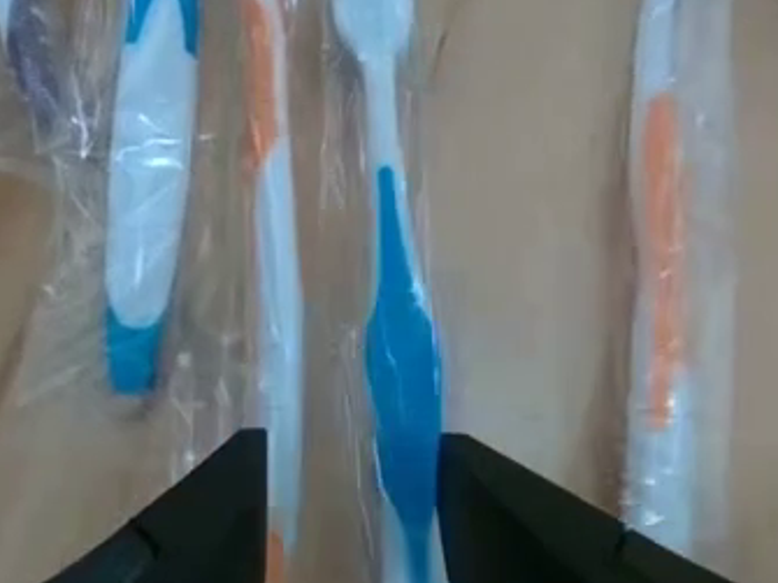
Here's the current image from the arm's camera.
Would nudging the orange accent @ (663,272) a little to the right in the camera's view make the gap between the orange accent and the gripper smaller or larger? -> larger
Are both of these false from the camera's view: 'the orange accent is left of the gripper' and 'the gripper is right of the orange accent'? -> yes
